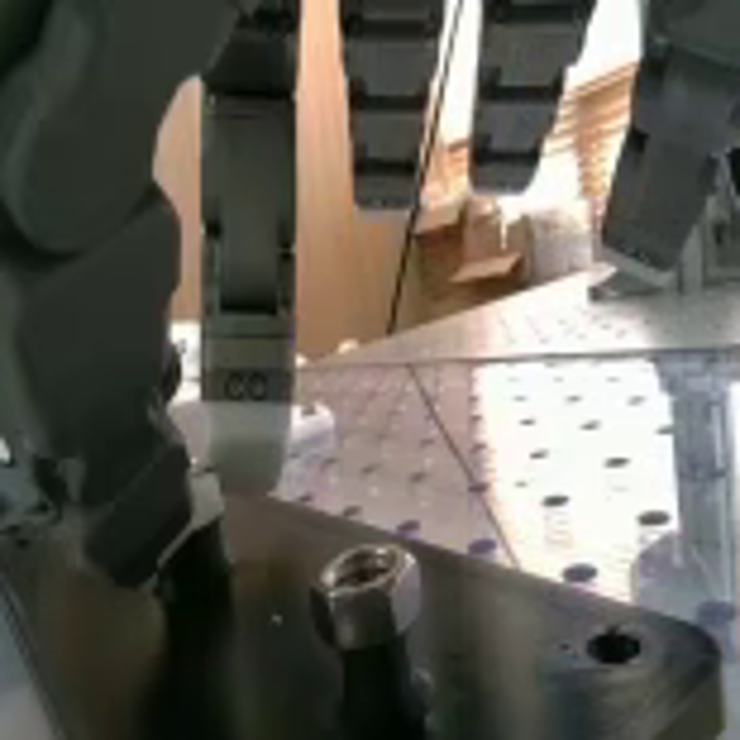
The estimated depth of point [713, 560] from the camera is 11.2 centimetres.
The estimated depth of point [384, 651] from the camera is 7.8 centimetres.
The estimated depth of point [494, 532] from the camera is 14.5 centimetres.
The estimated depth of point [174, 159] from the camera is 270.2 centimetres.
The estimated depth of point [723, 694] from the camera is 7.6 centimetres.
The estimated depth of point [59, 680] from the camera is 11.0 centimetres.
